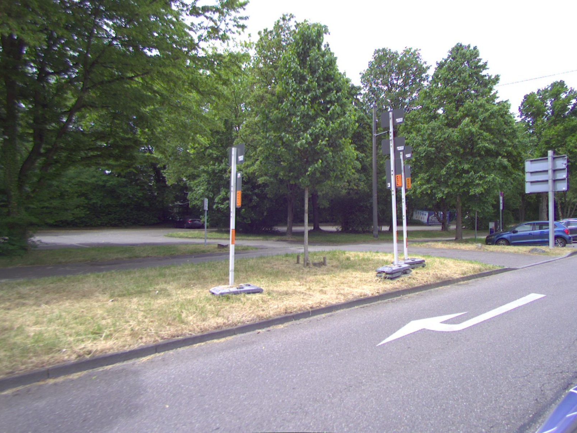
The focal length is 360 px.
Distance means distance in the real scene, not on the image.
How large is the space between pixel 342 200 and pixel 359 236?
684cm

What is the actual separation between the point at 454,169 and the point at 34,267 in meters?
19.0

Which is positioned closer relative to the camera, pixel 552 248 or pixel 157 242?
pixel 552 248

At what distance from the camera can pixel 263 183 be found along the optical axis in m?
23.6

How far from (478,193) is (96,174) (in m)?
33.5

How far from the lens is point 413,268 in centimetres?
814

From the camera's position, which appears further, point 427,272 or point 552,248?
point 552,248

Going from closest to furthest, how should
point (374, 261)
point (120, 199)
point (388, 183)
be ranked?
point (388, 183) < point (374, 261) < point (120, 199)

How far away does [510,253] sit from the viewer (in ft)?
46.9

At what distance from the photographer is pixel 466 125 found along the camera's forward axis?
18302mm

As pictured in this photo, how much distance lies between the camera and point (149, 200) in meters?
39.7

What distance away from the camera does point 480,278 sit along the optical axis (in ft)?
28.8

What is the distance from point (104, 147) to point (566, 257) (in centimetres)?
1751

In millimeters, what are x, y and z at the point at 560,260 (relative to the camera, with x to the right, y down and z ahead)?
(9693, 1498, 12628)

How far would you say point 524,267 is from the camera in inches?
424

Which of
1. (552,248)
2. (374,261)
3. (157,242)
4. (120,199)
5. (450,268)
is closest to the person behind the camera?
(450,268)

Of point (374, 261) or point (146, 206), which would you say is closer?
point (374, 261)

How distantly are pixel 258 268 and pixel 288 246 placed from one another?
8946mm

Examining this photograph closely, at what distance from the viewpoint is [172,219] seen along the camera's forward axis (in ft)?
143

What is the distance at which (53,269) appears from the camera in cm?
976

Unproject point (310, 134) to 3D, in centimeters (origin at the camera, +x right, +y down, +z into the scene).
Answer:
(54, -195, 881)

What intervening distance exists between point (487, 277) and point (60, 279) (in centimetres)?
999

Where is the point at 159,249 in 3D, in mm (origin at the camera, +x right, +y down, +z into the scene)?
(-5101, 1269, 14332)
